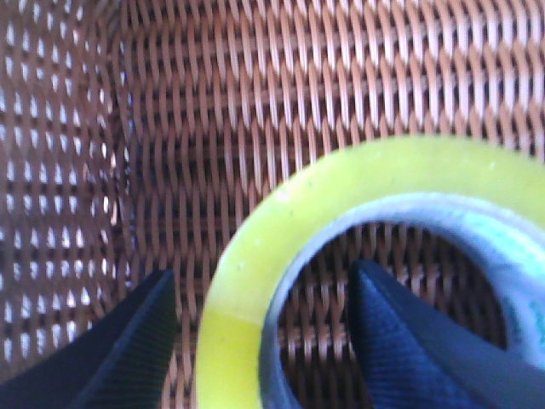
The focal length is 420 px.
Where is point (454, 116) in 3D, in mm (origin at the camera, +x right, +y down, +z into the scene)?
(67, -26, 156)

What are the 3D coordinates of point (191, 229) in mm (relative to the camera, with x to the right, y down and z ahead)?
(-32, 17, 163)

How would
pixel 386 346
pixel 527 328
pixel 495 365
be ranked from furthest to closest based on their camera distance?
pixel 527 328
pixel 386 346
pixel 495 365

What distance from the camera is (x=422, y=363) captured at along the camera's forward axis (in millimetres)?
72

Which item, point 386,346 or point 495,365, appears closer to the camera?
point 495,365

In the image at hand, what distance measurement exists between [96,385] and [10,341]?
7.8cm

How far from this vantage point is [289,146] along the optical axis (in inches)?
6.43

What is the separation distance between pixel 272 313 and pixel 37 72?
11.3cm

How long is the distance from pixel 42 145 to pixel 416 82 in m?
0.136

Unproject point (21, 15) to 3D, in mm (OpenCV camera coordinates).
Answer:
(-85, -57, 142)

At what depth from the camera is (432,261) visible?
0.489 ft

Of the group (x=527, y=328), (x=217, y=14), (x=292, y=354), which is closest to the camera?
(x=527, y=328)

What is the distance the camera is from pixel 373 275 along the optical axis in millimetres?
102

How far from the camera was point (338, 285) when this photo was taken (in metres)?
0.153

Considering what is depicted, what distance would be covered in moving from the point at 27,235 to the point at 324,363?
4.26 inches

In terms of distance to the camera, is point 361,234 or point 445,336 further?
point 361,234

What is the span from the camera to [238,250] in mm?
111

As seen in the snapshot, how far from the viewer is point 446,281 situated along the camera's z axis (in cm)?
14.7

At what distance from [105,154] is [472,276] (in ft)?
0.469

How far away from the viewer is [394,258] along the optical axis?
0.151 m

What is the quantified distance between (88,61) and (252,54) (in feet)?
0.212

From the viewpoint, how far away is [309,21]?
0.554ft
